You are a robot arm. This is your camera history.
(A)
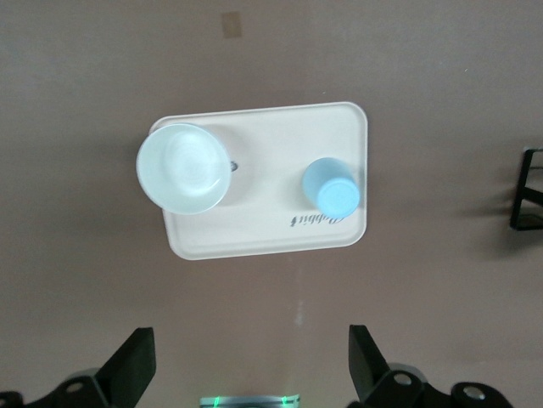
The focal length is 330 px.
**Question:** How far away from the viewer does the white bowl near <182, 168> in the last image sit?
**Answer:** 461 mm

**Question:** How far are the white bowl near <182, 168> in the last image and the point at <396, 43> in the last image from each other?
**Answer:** 336 mm

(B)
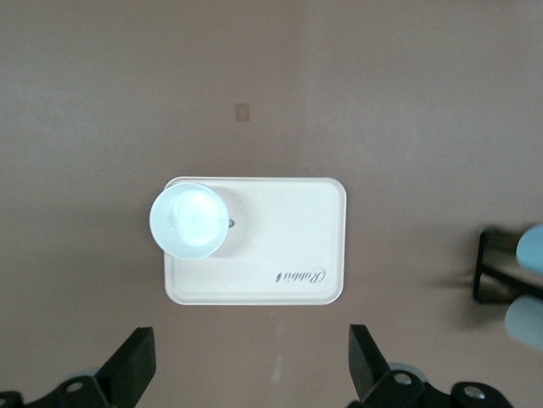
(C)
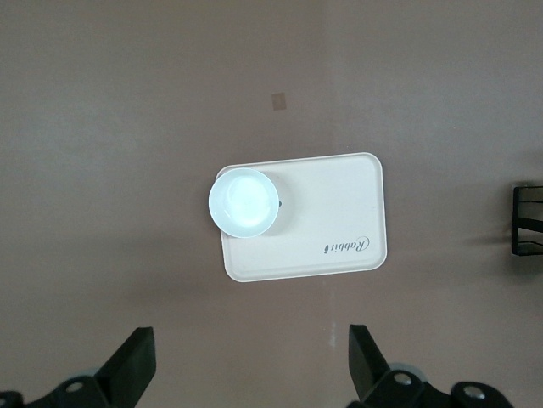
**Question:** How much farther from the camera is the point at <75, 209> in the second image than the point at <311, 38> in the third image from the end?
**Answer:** 118 mm

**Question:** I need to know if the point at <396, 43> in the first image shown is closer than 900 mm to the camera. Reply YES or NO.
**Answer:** YES

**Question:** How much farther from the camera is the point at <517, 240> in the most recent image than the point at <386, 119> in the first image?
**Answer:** 145 mm

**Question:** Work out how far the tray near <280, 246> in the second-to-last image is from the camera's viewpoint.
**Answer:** 568 mm

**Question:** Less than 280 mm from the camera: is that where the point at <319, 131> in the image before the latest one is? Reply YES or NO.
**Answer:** NO

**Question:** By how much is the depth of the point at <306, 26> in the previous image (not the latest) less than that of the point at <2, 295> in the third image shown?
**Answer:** 106 mm

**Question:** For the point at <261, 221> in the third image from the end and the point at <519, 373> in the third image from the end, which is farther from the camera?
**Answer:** the point at <519, 373> in the third image from the end

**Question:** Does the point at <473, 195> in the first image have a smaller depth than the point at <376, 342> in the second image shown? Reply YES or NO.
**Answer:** YES

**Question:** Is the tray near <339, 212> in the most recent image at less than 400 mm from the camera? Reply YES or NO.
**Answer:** NO

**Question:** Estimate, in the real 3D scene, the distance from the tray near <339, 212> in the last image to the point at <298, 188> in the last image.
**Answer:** 90 mm

